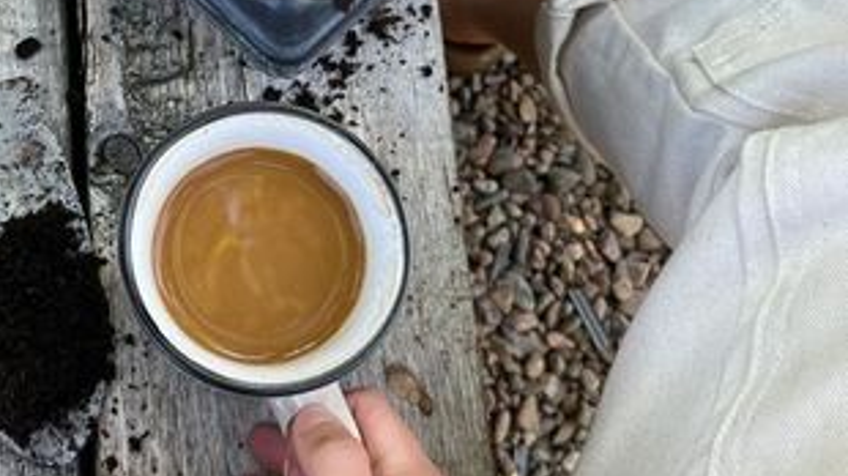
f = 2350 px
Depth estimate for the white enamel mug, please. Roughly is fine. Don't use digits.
seventy-one centimetres

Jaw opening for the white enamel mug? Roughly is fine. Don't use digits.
eight centimetres

